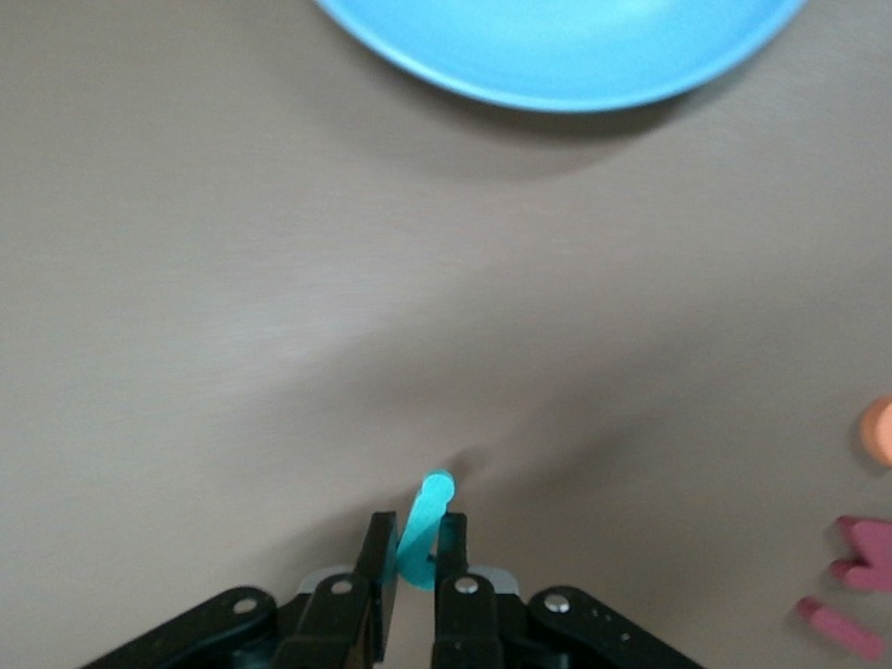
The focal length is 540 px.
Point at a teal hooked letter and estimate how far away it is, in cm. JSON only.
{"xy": [420, 537], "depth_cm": 14.7}
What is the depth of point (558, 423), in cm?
19.5
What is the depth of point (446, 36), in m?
0.189
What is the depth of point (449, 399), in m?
0.193
